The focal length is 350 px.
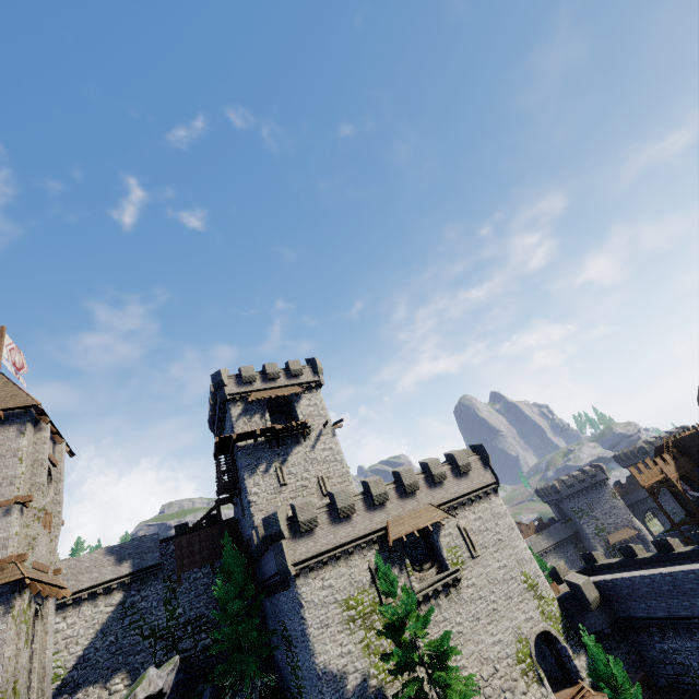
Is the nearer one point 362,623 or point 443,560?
point 362,623

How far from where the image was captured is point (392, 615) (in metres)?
20.1

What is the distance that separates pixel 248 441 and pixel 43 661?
17485mm

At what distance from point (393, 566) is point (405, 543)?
242cm

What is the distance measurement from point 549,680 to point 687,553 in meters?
14.1

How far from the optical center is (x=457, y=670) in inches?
707

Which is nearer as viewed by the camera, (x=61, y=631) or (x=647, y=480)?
(x=61, y=631)

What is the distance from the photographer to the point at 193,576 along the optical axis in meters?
31.5

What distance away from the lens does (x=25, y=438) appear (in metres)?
19.8

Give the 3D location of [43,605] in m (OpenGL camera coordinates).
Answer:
(-16.56, -13.84, -18.89)

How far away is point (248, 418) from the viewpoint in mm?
33750

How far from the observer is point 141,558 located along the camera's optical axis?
30672 mm

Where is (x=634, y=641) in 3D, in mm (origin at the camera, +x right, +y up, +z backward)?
(21624, -22205, -26562)

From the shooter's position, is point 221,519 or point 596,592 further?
point 221,519

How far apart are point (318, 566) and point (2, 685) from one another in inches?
602

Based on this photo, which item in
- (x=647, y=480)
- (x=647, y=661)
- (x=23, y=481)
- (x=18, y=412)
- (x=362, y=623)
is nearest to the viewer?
(x=23, y=481)

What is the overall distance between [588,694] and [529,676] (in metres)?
4.54

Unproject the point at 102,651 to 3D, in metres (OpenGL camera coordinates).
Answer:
(-19.12, -23.34, -27.02)

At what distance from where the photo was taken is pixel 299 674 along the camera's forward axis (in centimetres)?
2284

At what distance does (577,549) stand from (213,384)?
74775 mm

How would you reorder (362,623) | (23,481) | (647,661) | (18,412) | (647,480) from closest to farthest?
(23,481) → (18,412) → (362,623) → (647,661) → (647,480)

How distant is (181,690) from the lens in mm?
25766

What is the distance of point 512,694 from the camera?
22641mm
